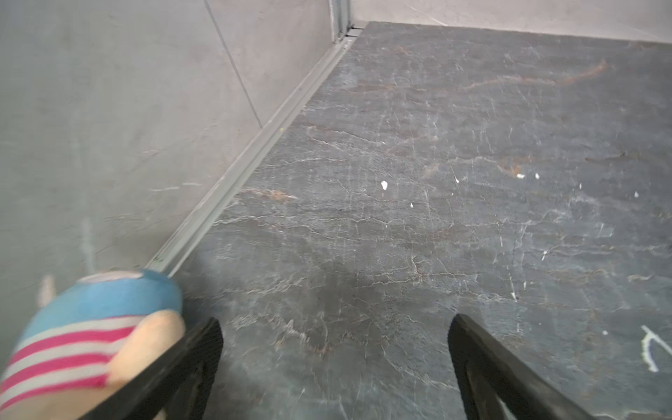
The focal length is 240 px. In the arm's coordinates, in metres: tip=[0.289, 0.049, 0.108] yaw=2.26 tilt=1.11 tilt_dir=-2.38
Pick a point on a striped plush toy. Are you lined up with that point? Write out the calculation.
Striped plush toy: pixel (101, 330)
Spot straight below the gripper: (349, 356)
Error right in the image ≈ -0.136 m
Error up in the image ≈ 0.008 m
Image right, in the arm's axes = (cos(yaw), sin(yaw)) = (cos(2.26), sin(2.26)) = (-0.636, 0.772)
Image up, in the arm's axes = (-sin(yaw), cos(yaw)) = (-0.772, -0.636)
Move = error right × image right + error up × image up = -0.136 × (-0.636, 0.772) + 0.008 × (-0.772, -0.636) = (0.080, -0.110) m
New position = tip + move = (0.289, 0.049) + (0.080, -0.110) = (0.369, -0.061) m
Distance to move = √(0.080² + (-0.110)²) = 0.136 m
Lined up (within 0.02 m)? 0.136 ≥ 0.02, so no
